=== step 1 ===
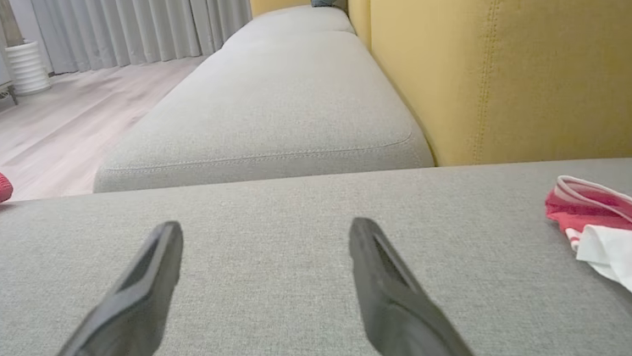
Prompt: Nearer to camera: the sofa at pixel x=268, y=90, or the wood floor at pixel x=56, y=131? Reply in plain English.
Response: Weighing the sofa at pixel x=268, y=90 against the wood floor at pixel x=56, y=131 for camera distance, the nearer is the sofa.

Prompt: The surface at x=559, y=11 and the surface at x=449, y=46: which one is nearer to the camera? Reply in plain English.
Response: Between the surface at x=559, y=11 and the surface at x=449, y=46, the one that comes first in depth is the surface at x=559, y=11.

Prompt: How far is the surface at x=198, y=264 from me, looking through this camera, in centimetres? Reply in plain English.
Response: The surface at x=198, y=264 lies at roughly 30.9 cm from the camera.

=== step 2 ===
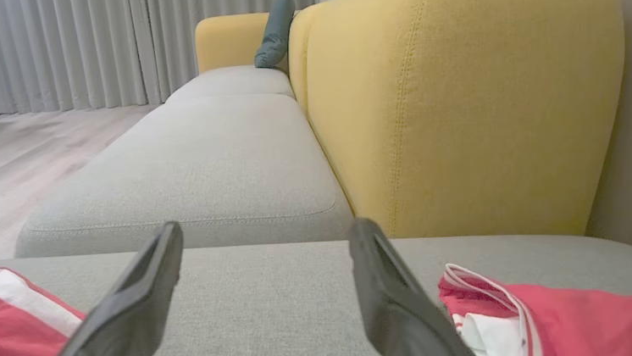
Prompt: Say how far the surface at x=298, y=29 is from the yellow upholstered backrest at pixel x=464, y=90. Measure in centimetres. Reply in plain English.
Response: A straight line from the surface at x=298, y=29 to the yellow upholstered backrest at pixel x=464, y=90 would be 148.5 cm long.

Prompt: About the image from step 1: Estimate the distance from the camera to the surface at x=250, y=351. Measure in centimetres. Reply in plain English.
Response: By my estimate, the surface at x=250, y=351 is 23.4 cm from the camera.

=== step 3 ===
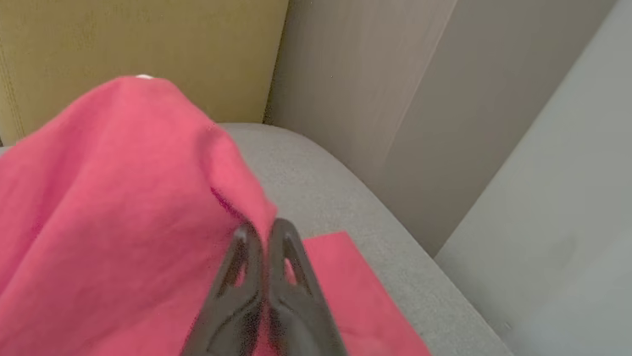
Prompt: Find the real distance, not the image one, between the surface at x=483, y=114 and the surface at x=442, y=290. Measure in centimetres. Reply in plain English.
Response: The 3D distance between the surface at x=483, y=114 and the surface at x=442, y=290 comes to 21.1 cm.

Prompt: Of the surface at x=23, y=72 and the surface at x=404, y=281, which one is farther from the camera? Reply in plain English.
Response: Between the surface at x=404, y=281 and the surface at x=23, y=72, the object deeper in the scene is the surface at x=23, y=72.

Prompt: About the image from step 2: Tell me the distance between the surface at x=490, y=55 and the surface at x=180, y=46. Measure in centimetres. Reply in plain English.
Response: The segment joining the surface at x=490, y=55 and the surface at x=180, y=46 has a length of 351.7 cm.

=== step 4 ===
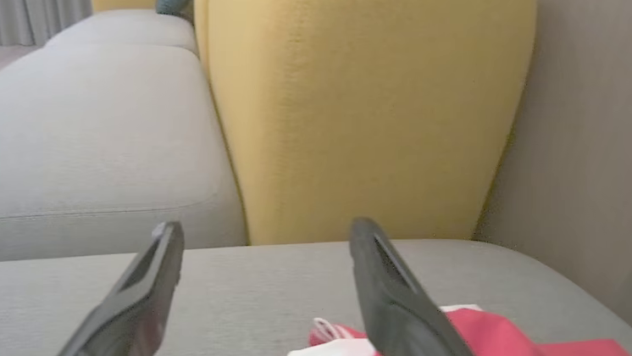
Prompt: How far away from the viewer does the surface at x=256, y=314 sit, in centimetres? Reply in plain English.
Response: Seen from the camera, the surface at x=256, y=314 lies at a depth of 30.1 cm.

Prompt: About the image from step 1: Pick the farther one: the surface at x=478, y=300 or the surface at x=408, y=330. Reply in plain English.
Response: Depth comparison of the surface at x=478, y=300 and the surface at x=408, y=330: the farther is the surface at x=478, y=300.

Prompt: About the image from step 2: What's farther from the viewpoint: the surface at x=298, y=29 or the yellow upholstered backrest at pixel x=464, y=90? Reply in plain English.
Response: Of the surface at x=298, y=29 and the yellow upholstered backrest at pixel x=464, y=90, the one sitting further away is the surface at x=298, y=29.

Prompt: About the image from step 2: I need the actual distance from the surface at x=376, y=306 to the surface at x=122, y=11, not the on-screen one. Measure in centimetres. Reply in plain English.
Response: A string stretched from the surface at x=376, y=306 to the surface at x=122, y=11 would measure 399.1 cm.

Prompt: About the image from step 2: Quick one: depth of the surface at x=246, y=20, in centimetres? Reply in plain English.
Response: The range from the camera to the surface at x=246, y=20 is 271.9 cm.

